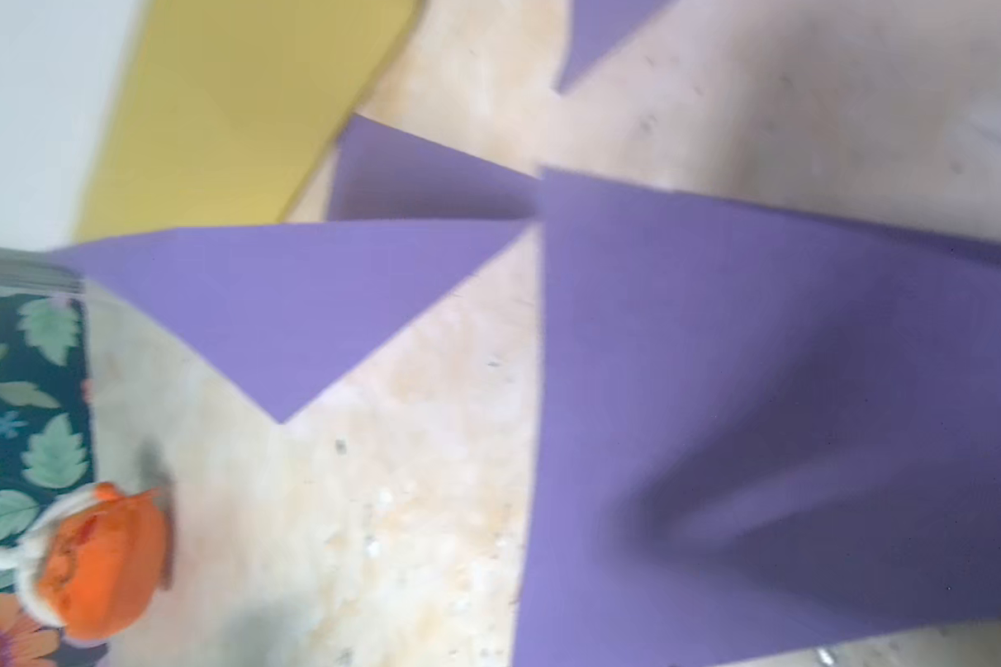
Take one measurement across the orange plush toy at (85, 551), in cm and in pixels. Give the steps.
Actual size ≈ 9.5 cm
Opposite edges: (52, 504), (134, 620)
Apparent size = √((134 − 52)² + (620 − 504)²) = 142 px
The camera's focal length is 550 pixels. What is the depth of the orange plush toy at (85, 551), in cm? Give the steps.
Depth = focal length × actual size ÷ apparent size = 550 × 9.5 ÷ 142 = 36.8 cm
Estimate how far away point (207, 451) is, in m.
0.36
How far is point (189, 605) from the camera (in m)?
0.38
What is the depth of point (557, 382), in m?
0.16
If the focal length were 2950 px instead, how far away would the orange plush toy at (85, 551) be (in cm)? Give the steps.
Depth = focal length × actual size ÷ apparent size = 2950 × 9.5 ÷ 142 = 197.4 cm
